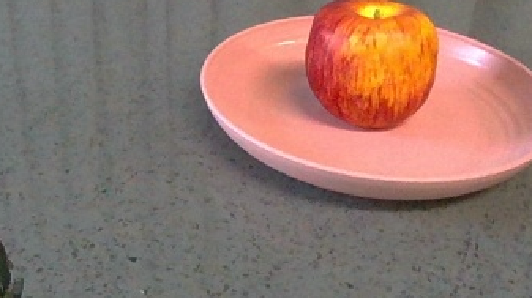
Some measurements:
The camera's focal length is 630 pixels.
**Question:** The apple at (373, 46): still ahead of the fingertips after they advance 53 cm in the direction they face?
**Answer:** no

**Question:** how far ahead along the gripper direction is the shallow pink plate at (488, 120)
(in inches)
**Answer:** 9.0 in

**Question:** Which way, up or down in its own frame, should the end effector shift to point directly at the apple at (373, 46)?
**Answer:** down

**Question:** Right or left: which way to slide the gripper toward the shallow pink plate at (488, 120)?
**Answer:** right

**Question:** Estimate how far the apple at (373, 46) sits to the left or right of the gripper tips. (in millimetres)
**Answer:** right by 76 mm

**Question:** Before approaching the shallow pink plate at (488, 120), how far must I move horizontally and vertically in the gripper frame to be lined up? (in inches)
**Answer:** right by 6.0 in / down by 4.4 in

